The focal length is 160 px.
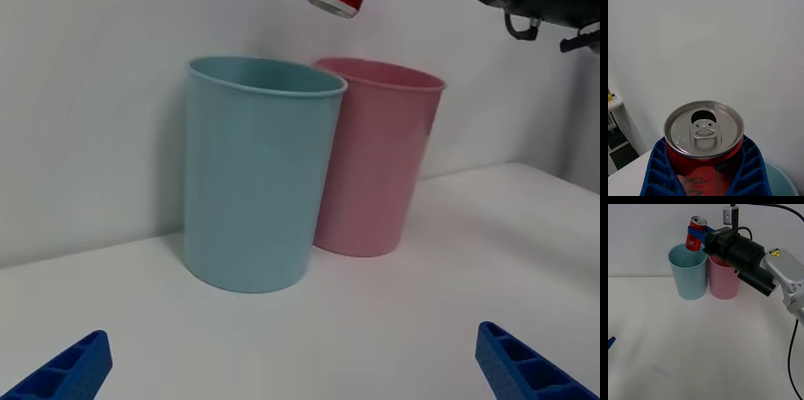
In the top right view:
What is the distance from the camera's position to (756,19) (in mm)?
204

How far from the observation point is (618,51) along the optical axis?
809mm

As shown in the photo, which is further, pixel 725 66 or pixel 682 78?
pixel 682 78

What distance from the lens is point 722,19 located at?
0.242m

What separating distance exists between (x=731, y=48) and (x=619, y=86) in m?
1.168

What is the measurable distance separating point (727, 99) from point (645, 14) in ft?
1.082

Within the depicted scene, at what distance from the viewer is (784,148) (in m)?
0.261

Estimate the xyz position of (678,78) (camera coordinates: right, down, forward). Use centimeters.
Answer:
(-7.3, -5.1, 42.9)

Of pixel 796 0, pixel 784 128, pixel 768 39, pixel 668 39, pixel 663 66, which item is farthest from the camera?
pixel 663 66

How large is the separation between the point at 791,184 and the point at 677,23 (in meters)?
0.351

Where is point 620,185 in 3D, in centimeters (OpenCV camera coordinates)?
(-32.7, 33.6, 63.1)

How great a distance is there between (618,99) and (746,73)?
60.69 inches

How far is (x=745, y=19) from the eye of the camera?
0.704 ft

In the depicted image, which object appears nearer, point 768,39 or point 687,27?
point 768,39

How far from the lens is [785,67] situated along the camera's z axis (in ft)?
0.666

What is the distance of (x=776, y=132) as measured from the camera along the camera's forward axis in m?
0.258

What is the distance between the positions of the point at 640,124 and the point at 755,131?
1.002 metres

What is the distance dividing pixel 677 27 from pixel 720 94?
173 millimetres

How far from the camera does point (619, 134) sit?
9.266ft

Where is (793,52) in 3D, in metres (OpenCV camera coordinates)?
(0.105, -0.054, 0.188)

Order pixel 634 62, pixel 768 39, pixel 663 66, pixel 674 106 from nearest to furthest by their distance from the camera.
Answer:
pixel 768 39
pixel 663 66
pixel 674 106
pixel 634 62

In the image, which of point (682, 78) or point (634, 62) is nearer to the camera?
point (682, 78)

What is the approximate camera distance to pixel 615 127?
3.022 metres
